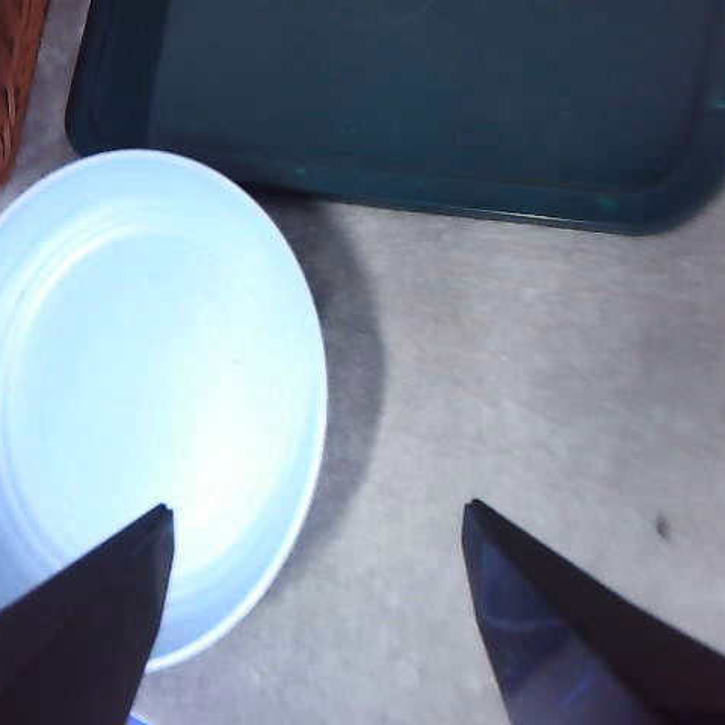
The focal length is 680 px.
Q1. Suppose the robot wants the blue plate at <129, 355> to leave its view as fast as possible. Should it rotate the camera left or right?
A1. Right

Q2. From which side should air be blown at the black tray at <588, 114> to move it away from the photo's middle, right or left?
A2. Left

